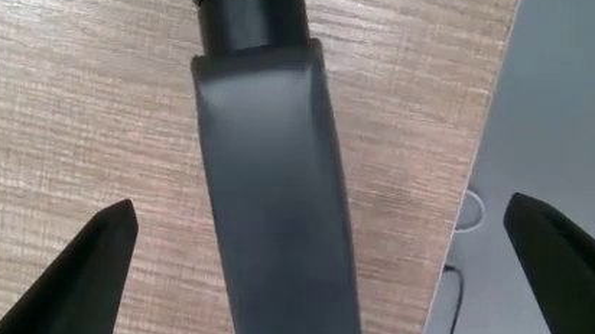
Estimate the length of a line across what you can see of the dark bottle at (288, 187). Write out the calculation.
Real size ≈ 3.5 cm
Edge pixels: (211, 201), (344, 178)
Size in the image = √((344 - 211)² + (201 - 178)²) = 135 px
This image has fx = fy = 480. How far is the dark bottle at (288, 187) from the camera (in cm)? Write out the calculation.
Distance from the camera = focal length · real size / size in the image = 480 · 3.5 / 135 = 12.4 cm
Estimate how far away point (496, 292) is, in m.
1.057
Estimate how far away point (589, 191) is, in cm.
100.9
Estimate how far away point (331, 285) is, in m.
0.127
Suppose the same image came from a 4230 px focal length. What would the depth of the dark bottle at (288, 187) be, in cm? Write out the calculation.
Distance from the camera = focal length · real size / size in the image = 4230 · 3.5 / 135 = 109.7 cm
